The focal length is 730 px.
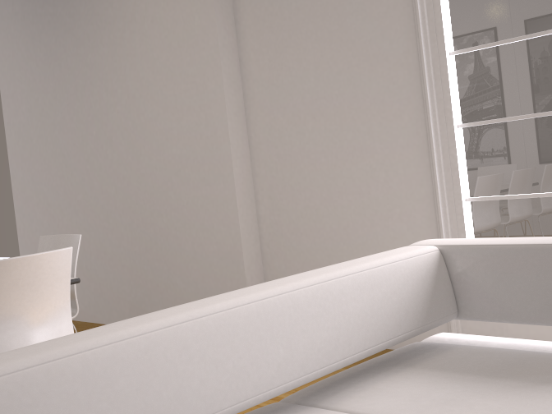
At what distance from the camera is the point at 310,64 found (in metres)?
4.72

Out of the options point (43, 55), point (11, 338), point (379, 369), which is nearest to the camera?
point (379, 369)

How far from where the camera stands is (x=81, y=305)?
21.5 ft

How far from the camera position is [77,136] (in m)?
6.30

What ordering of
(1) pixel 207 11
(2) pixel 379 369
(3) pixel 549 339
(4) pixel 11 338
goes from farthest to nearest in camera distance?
(1) pixel 207 11 → (3) pixel 549 339 → (4) pixel 11 338 → (2) pixel 379 369

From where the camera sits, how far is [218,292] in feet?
17.4

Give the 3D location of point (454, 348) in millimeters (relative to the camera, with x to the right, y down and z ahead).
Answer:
(586, 467, 2469)

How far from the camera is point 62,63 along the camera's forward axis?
249 inches

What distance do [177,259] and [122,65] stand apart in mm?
1626

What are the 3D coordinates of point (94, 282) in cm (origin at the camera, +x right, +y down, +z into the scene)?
(-160, 67, 637)

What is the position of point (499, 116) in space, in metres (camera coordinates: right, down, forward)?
(1.18, -0.49, 3.98)

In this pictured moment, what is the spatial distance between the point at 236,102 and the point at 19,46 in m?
2.90

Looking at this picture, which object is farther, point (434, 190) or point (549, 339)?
point (434, 190)

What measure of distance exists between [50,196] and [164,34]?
2220 mm

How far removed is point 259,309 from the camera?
1.87 metres

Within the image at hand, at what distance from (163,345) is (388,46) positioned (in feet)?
10.2

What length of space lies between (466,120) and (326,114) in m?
0.93

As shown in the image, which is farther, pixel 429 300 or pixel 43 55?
pixel 43 55

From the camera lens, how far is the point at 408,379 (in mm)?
2147

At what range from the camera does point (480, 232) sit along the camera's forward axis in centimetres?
413

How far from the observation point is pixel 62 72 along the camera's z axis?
6352 millimetres

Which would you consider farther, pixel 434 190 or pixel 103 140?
pixel 103 140

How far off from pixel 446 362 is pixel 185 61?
11.6 feet
